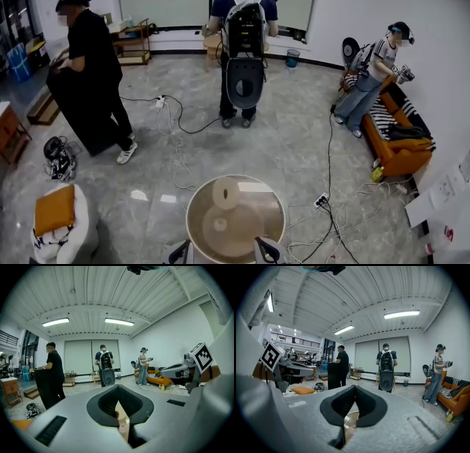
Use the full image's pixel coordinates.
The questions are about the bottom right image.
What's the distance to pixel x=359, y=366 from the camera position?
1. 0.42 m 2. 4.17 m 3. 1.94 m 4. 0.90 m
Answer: 2.
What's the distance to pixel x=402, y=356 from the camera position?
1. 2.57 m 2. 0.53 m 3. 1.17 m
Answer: 1.
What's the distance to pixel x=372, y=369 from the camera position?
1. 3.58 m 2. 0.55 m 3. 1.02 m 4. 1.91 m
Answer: 1.
